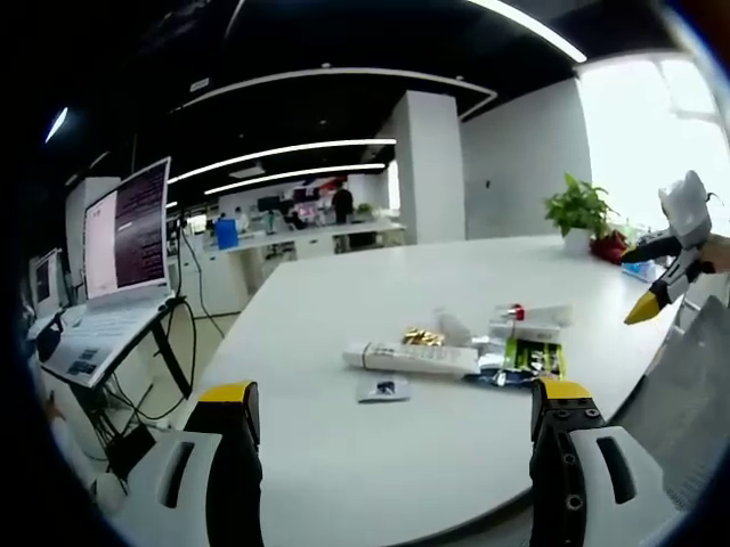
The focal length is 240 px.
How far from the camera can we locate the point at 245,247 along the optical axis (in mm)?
2166

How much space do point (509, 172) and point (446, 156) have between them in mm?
865

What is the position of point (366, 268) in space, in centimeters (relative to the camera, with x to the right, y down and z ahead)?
(-8.0, -4.7, 86.3)

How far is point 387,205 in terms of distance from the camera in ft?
16.705

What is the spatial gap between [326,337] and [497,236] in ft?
10.620

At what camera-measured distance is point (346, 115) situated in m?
3.303

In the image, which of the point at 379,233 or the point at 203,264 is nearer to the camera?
the point at 203,264

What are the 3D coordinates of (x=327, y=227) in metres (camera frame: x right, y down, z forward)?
(-0.821, -0.730, 3.135)

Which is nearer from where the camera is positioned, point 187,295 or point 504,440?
point 504,440

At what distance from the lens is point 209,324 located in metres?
2.108

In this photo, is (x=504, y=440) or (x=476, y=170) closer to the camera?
(x=504, y=440)

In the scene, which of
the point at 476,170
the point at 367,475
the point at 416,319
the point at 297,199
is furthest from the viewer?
the point at 297,199

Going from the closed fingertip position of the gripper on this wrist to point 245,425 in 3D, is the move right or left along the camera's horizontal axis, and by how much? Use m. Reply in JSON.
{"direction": "left", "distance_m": 0.052}

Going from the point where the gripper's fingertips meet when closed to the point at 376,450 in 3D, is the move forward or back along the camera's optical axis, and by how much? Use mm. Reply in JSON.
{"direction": "forward", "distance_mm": 68}

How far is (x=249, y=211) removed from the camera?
4.782m

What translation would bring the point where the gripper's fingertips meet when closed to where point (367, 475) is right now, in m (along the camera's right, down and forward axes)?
(-0.016, 0.122, 0.039)

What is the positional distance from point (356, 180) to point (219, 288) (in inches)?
162.61

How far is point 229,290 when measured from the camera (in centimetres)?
219.4

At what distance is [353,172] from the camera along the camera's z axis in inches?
207.77

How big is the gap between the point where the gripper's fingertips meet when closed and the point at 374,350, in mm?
200

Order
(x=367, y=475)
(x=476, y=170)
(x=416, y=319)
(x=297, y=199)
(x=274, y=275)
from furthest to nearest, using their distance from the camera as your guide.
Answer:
(x=297, y=199) → (x=476, y=170) → (x=274, y=275) → (x=416, y=319) → (x=367, y=475)

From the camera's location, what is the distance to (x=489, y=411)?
0.729 ft

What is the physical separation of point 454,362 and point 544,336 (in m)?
0.164

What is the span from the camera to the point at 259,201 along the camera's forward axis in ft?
15.527

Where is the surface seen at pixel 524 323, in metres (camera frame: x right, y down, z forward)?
(0.218, 0.067, 0.344)

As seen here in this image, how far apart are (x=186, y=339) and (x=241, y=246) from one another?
116.3cm

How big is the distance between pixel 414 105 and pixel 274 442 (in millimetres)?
3141
